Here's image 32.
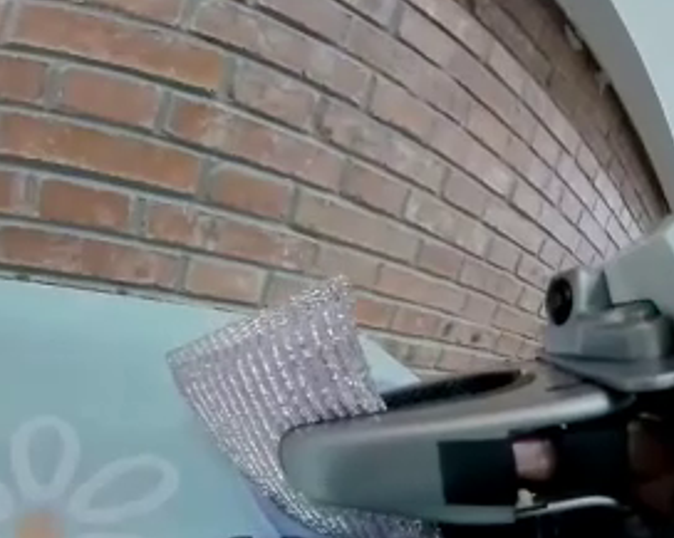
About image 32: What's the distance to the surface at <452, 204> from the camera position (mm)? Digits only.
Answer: 642
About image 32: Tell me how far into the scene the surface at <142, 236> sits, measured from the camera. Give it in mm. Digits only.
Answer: 398
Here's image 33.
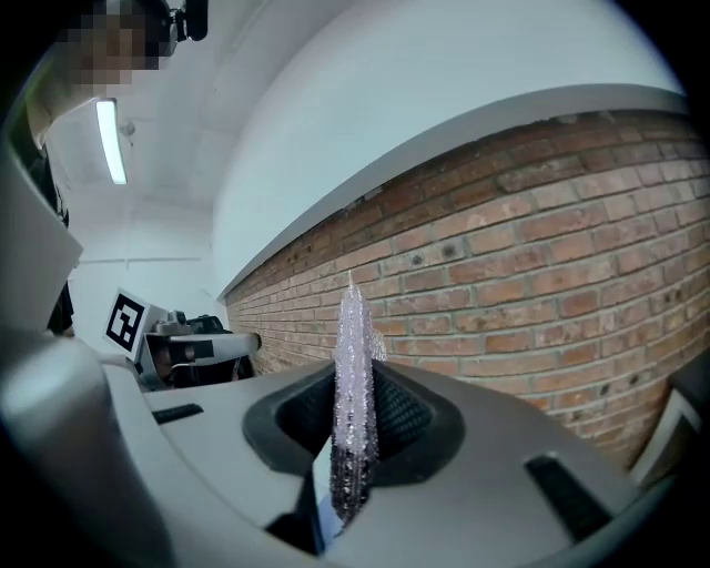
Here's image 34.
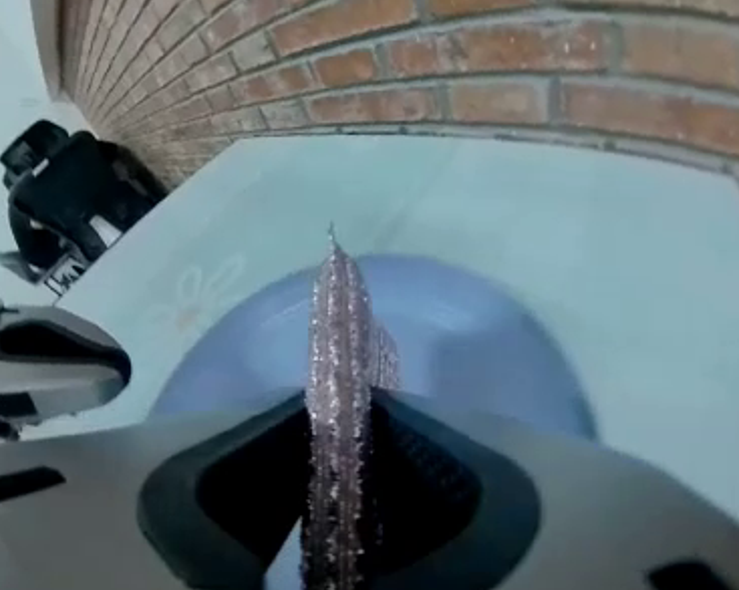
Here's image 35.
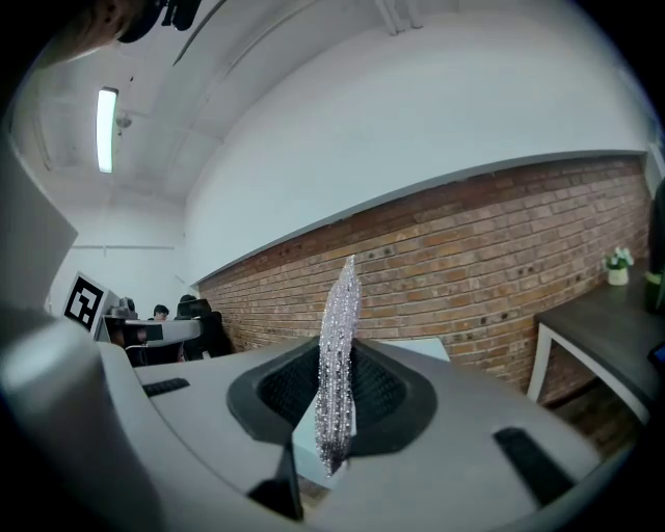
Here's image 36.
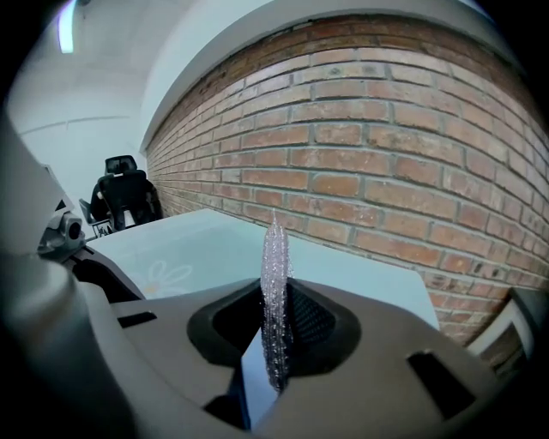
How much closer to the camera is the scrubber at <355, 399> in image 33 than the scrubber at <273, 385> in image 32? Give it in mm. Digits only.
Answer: 55
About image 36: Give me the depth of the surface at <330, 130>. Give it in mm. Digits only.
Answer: 251
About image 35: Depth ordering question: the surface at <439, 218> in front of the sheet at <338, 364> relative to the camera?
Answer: no
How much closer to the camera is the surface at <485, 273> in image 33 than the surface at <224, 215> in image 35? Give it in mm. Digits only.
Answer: 967
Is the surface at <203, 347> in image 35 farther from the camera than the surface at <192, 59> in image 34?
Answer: yes
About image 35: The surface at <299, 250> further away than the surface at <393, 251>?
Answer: yes
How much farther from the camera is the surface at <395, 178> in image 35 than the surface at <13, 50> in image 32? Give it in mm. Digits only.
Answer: 303
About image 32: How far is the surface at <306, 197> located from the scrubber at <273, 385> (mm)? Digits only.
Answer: 393
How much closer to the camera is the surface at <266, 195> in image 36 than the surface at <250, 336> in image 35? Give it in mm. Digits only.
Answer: 960
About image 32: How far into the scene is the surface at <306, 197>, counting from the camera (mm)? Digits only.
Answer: 498
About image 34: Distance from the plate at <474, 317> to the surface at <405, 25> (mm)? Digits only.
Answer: 295
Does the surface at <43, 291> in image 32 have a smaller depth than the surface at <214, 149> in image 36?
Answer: yes
